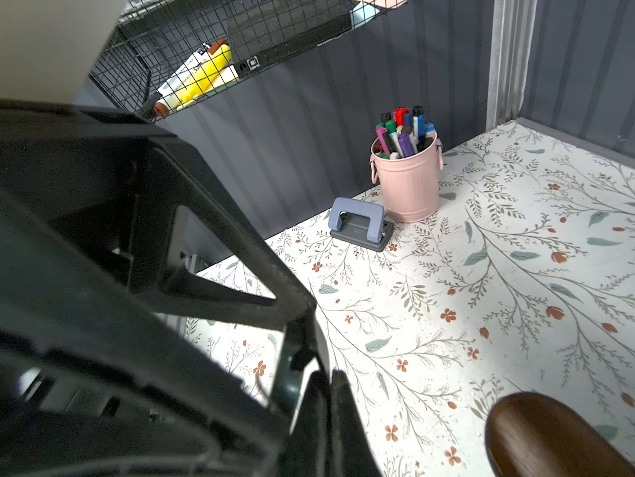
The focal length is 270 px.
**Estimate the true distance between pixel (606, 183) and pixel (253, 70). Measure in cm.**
48.9 cm

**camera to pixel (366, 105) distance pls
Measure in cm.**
50.4 cm

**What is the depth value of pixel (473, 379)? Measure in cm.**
26.5 cm

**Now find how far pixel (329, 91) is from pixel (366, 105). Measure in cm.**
7.8 cm

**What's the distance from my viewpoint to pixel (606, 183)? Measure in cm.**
35.0 cm

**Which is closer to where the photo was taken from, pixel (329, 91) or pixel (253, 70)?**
pixel (253, 70)

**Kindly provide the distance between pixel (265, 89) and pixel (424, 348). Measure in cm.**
43.7 cm

